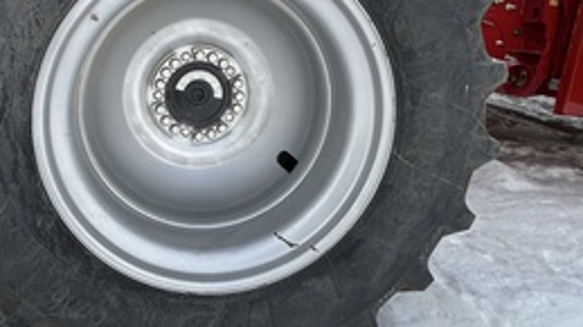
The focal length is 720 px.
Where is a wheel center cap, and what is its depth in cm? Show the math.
Pixel: (196, 93)
Edge pixels: (160, 127), (232, 59)
Apparent size = √((232 - 160)² + (127 - 59)²) = 99 px
Real size ≈ 35.2 cm
Depth = focal length · real size / apparent size = 720 · 35.2 / 99 = 256.0 cm
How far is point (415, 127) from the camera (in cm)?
234.6
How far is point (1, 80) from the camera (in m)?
2.176
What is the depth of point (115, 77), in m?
2.569
